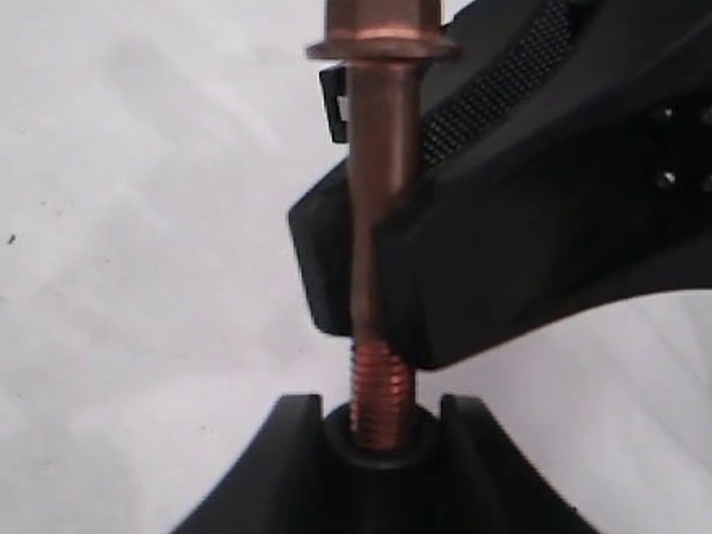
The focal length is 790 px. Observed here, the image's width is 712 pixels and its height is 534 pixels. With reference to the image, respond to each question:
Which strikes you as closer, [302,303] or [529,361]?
[302,303]

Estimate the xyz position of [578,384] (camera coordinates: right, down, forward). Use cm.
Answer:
(9.9, 5.2, 35.4)

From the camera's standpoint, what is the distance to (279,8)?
429mm

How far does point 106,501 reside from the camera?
215mm

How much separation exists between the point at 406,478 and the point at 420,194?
3.6cm

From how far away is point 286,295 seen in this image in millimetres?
295

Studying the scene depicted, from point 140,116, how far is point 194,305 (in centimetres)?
9.2

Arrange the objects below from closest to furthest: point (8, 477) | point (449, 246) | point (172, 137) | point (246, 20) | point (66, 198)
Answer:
point (449, 246) → point (8, 477) → point (66, 198) → point (172, 137) → point (246, 20)

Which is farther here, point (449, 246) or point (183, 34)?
point (183, 34)

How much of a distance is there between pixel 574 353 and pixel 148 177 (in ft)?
0.675

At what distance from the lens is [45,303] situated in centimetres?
24.2

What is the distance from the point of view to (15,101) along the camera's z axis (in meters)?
0.287

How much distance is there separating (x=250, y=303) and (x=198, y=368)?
1.45 inches

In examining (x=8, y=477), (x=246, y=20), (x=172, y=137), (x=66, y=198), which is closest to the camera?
(x=8, y=477)

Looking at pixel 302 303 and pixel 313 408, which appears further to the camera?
pixel 302 303

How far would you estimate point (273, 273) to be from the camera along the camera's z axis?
299 millimetres

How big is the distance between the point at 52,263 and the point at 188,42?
0.505ft

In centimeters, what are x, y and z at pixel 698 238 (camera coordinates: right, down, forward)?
(5.7, -0.5, 13.1)

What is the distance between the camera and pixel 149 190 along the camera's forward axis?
294 mm

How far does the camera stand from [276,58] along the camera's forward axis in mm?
396

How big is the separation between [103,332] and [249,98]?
0.154m

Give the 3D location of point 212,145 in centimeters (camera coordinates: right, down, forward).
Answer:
(-5.9, -5.1, 32.8)

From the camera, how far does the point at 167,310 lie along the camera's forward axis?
26.3 centimetres
